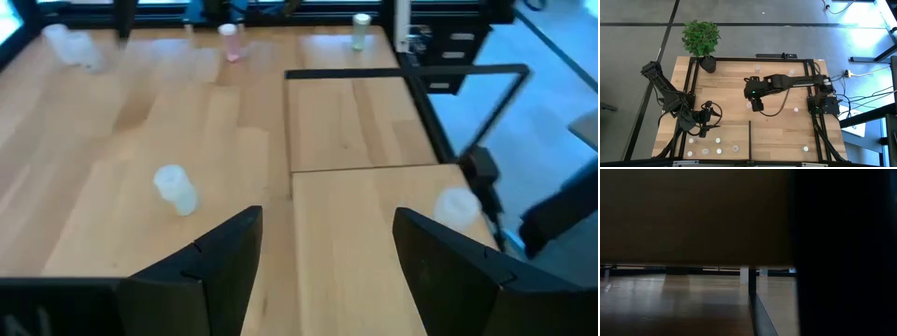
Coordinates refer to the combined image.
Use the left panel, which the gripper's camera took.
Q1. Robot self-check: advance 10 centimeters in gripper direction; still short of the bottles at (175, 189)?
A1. yes

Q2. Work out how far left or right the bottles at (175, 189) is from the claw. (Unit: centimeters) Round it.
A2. left by 15 centimeters

